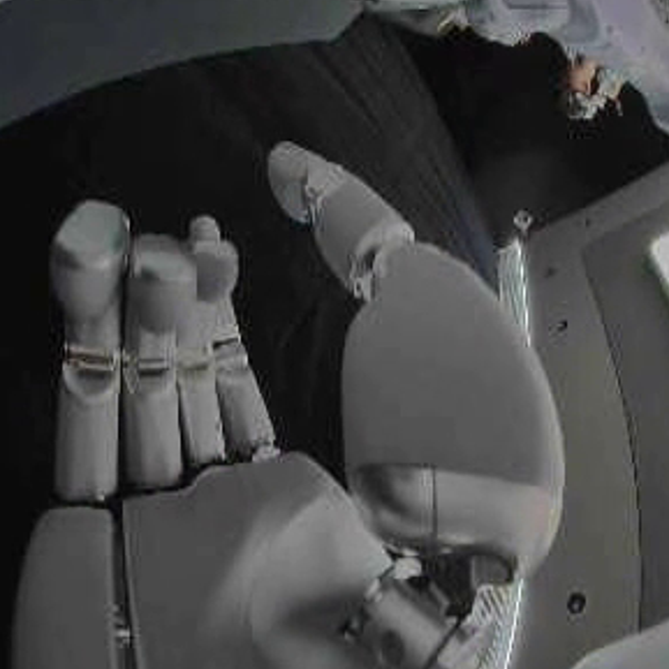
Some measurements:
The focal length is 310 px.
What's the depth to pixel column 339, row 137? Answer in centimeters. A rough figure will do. around 127 centimeters
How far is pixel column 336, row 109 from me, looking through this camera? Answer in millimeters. around 1280 millimeters
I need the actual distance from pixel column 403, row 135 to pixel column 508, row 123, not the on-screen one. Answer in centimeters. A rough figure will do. around 191 centimeters
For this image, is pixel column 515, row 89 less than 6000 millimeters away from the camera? yes
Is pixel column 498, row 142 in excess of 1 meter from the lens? yes
